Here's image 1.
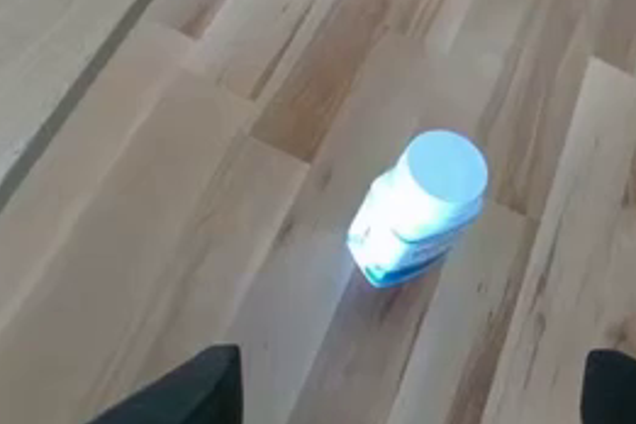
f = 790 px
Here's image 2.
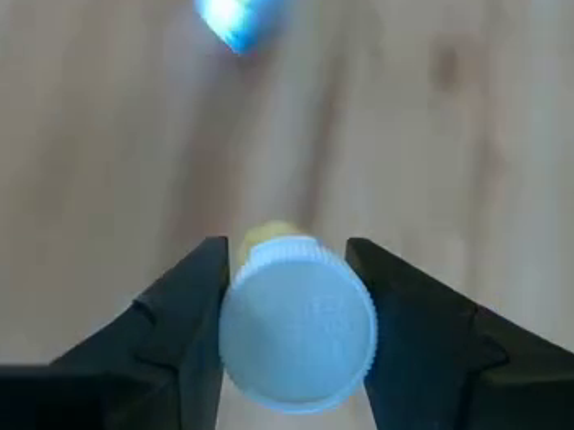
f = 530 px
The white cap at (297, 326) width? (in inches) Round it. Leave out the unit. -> 1
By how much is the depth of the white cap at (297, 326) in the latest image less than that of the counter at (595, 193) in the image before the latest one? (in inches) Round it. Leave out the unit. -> 15
